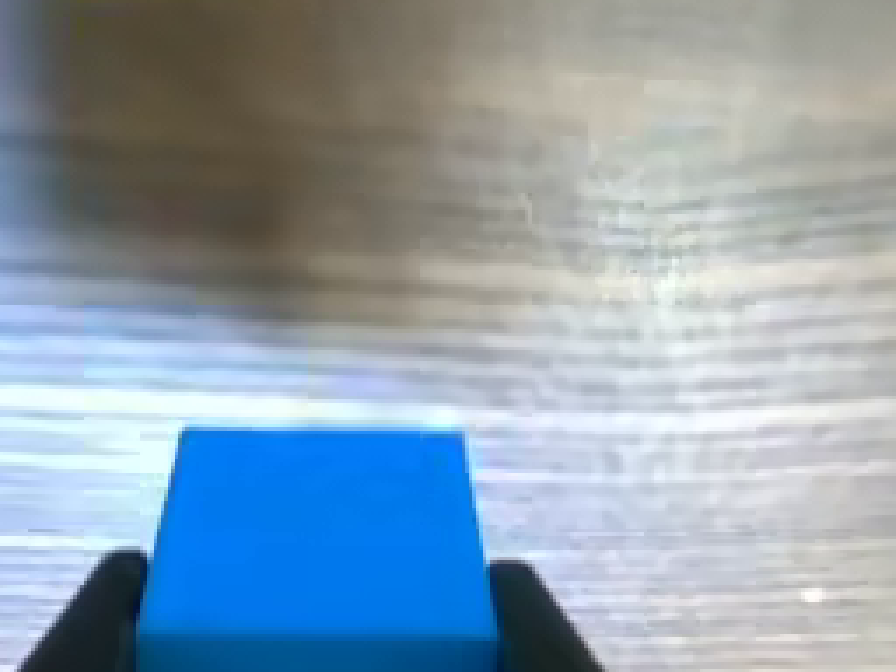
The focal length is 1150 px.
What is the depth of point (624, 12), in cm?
11.6
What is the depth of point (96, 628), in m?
0.081
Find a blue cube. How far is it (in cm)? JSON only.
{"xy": [320, 607], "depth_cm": 8.3}
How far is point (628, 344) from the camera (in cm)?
13.3
